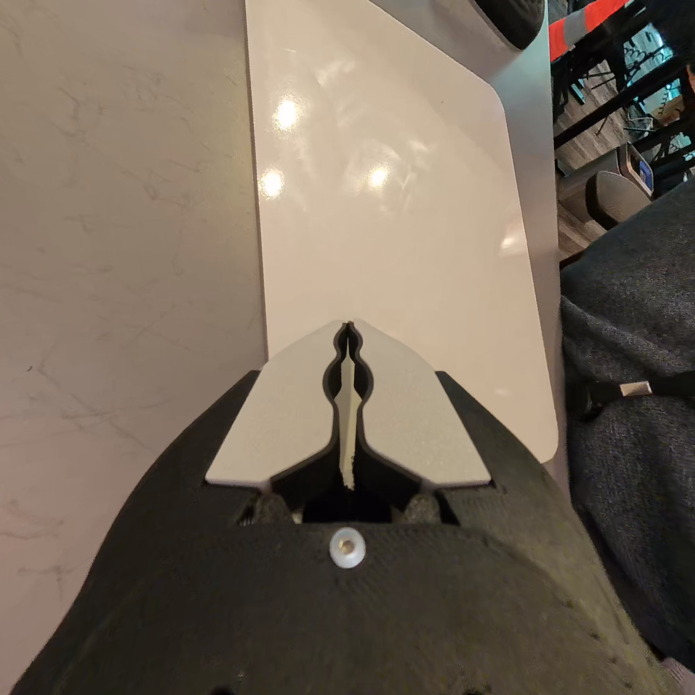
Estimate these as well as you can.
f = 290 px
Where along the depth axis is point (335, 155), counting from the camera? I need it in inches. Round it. ~6 inches
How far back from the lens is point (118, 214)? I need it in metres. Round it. ~0.11 metres
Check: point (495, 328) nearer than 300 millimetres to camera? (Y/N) Y
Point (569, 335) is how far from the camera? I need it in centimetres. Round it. ~26 centimetres
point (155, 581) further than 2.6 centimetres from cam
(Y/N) Y
